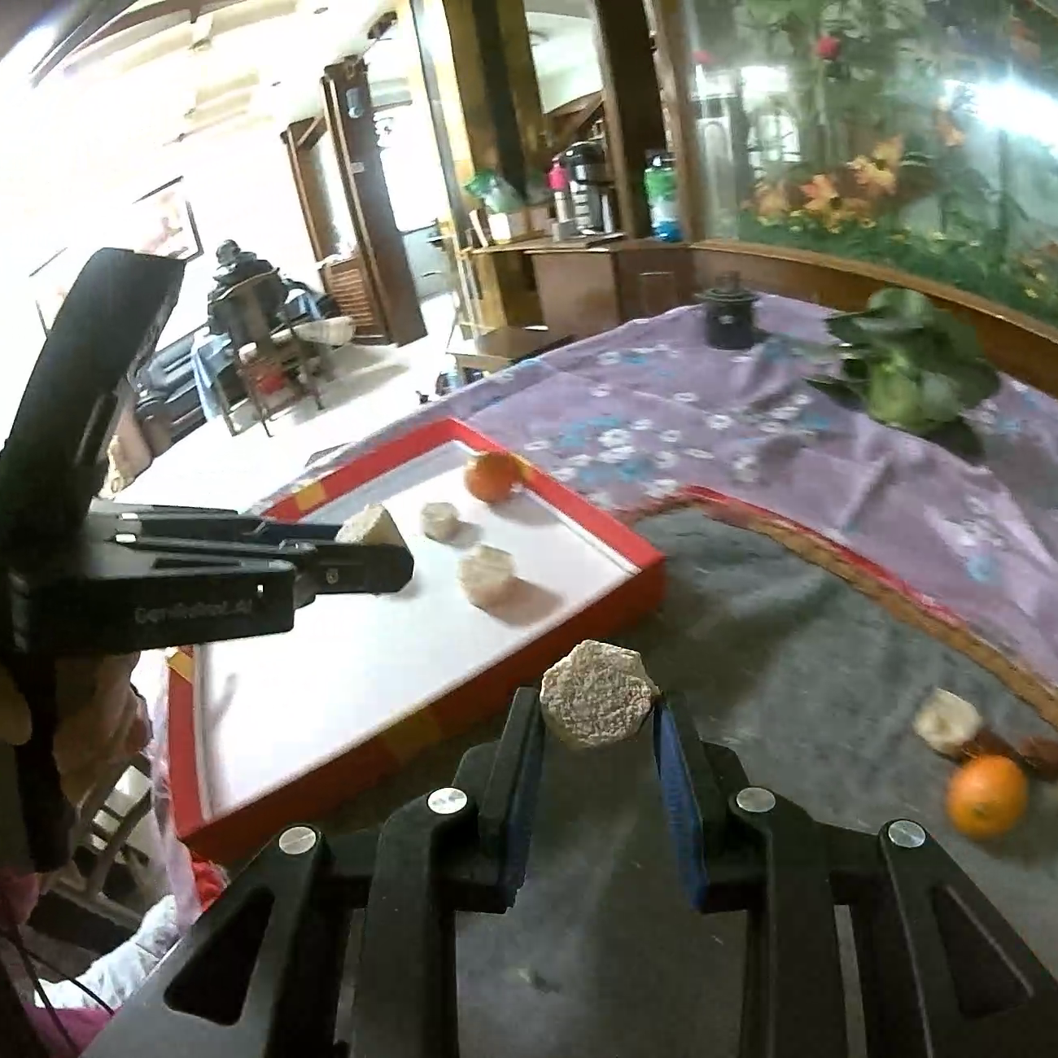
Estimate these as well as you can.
the orange at <492, 475> z distance from camera	31.7 centimetres
the orange at <492, 475> - width	3.8 centimetres
